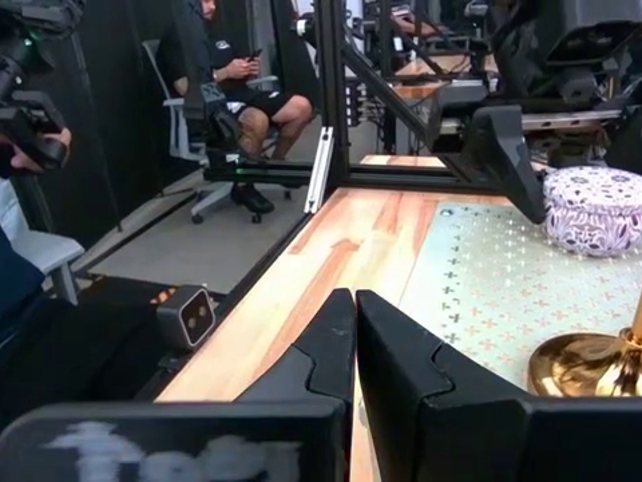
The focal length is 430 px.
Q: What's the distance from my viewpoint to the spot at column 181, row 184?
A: 132.2 inches
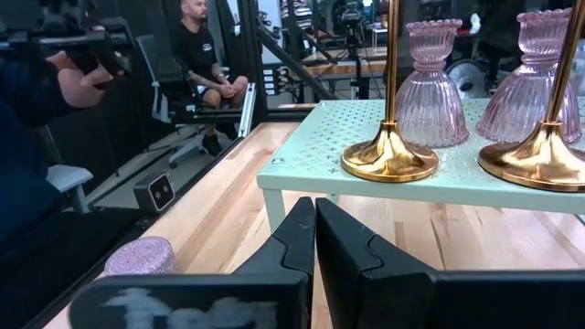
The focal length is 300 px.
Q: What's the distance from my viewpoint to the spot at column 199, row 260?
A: 13.1 inches
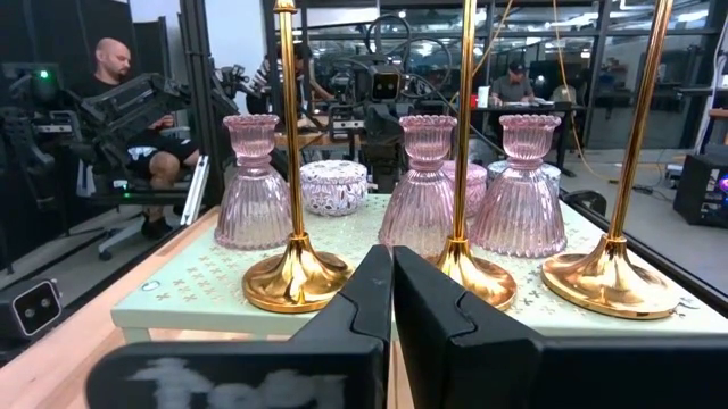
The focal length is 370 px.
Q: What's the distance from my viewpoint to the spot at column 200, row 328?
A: 7.7 inches
